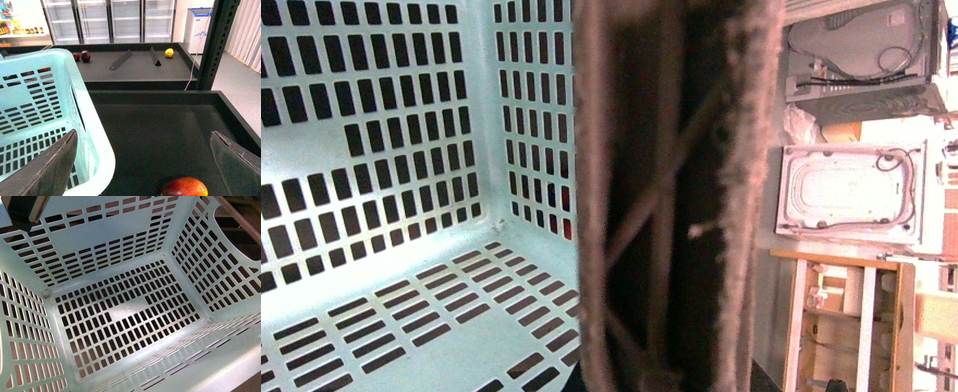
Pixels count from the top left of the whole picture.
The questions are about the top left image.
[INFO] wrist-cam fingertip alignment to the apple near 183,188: Right: 13 centimetres, down: 33 centimetres
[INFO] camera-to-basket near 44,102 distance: 36 centimetres
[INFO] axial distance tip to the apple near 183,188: 17 centimetres
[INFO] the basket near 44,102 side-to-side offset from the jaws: Left: 20 centimetres
